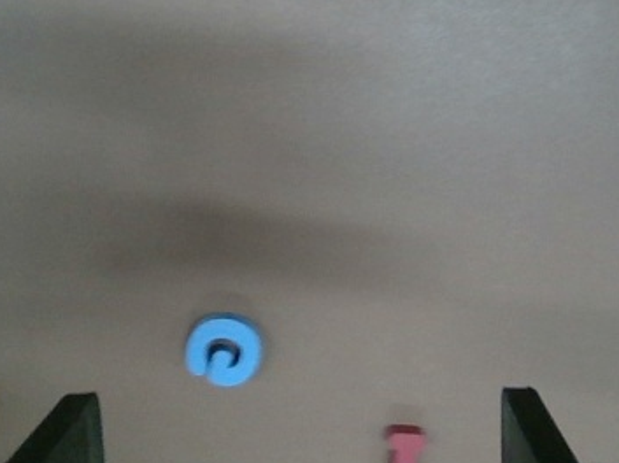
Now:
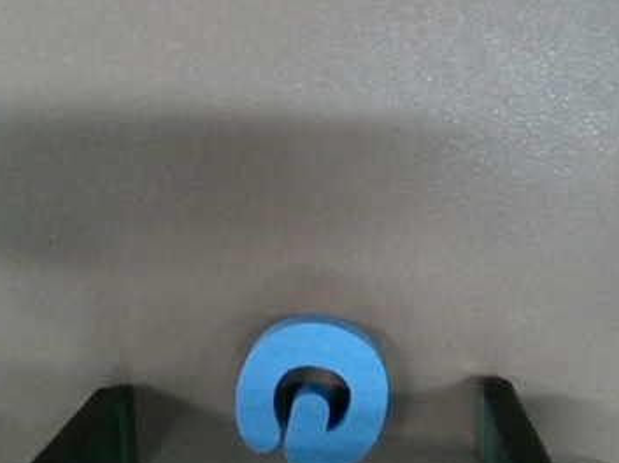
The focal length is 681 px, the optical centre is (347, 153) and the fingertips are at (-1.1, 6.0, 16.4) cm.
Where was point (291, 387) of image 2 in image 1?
[215, 346]
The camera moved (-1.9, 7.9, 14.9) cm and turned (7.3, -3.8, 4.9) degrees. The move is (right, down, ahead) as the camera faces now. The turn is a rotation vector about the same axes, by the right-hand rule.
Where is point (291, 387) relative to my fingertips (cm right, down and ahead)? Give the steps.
Same point in image 1: (215, 346)
Lens distortion: small
Without the rotation = (215, 346) rotated by (-7.3, 3.8, -4.9) degrees = (278, 450)
Parallax in y = 450 − 387 = 63 px
Pixels from centre = 450 − 153 = 297 px
Depth = (focal length × move down − pixels from centre × move ahead) / parallax = (681 × 7.9 − 297 × 14.9) / 63 = (5379.9 − 4425.3) / 63 = 954.6 / 63 = 15.2 cm
Right of the camera = (x − centre x) × depth / focal length = (291 − 347) × 15.2 / 681 = -1.2 cm
Down from the camera = (y − centre y) × depth / focal length = (387 − 153) × 15.2 / 681 = 5.2 cm
From the fingertips = (right, down, depth) − fingertips = (-1.2, 5.2, 15.2) − (-1.1, 6.0, 16.4) = (-0.1, -0.8, -1.2) cm
If I closed now, would that point be between the fingertips? yes
